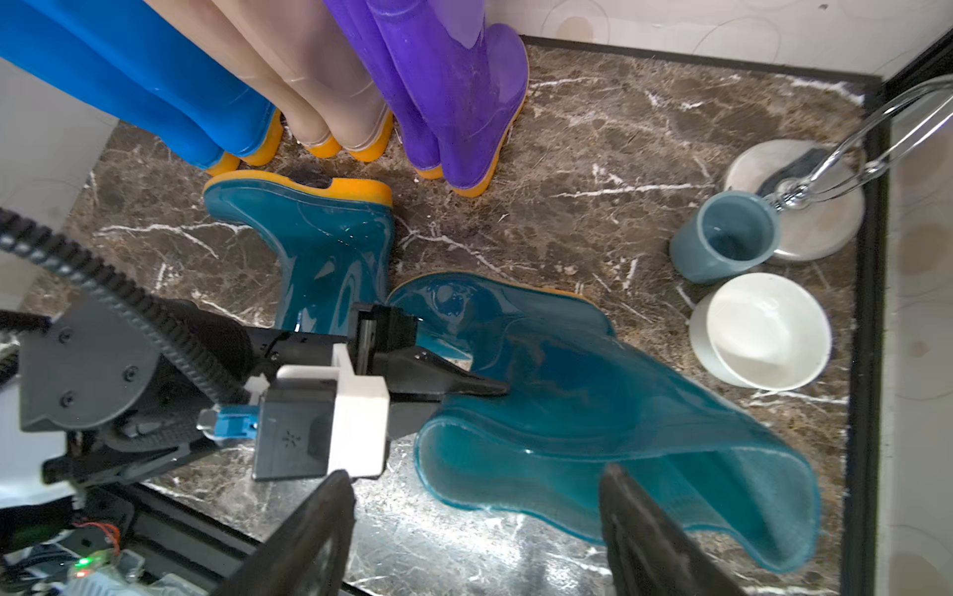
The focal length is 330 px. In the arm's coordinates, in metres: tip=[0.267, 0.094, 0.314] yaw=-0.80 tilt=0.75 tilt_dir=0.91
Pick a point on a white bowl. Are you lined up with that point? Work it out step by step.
White bowl: at (763, 336)
Spot straight below the gripper: (508, 419)
Offset right in the picture: about 0.279 m
Offset up in the picture: about 0.085 m
Picture right, in the arm's axes = (cos(yaw), sin(yaw)) = (cos(-0.80), sin(-0.80)) = (0.697, -0.717)
Picture up, in the arm's axes = (-sin(yaw), cos(yaw)) = (0.717, 0.697)
Move = offset right * picture right + offset up * picture up = 0.279 * (0.697, -0.717) + 0.085 * (0.717, 0.697) = (0.255, -0.141) m
New position = tip + move = (0.267, 0.094) + (0.255, -0.141) = (0.522, -0.047) m
Length of the move = sqrt(0.255^2 + (-0.141)^2) = 0.291 m
Lined up (within 0.02 m)? 0.291 >= 0.02, so no
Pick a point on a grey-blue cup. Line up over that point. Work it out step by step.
Grey-blue cup: at (728, 237)
Spot straight below the gripper: (508, 419)
Offset right in the picture: about 0.251 m
Offset up in the picture: about 0.185 m
Picture right, in the arm's axes = (cos(yaw), sin(yaw)) = (cos(-0.80), sin(-0.80)) = (0.697, -0.717)
Picture up, in the arm's axes = (-sin(yaw), cos(yaw)) = (0.717, 0.697)
Move = offset right * picture right + offset up * picture up = 0.251 * (0.697, -0.717) + 0.185 * (0.717, 0.697) = (0.308, -0.051) m
New position = tip + move = (0.267, 0.094) + (0.308, -0.051) = (0.575, 0.043) m
Length of the move = sqrt(0.308^2 + (-0.051)^2) = 0.312 m
Lined up already (within 0.02 m)? 0.312 >= 0.02, so no
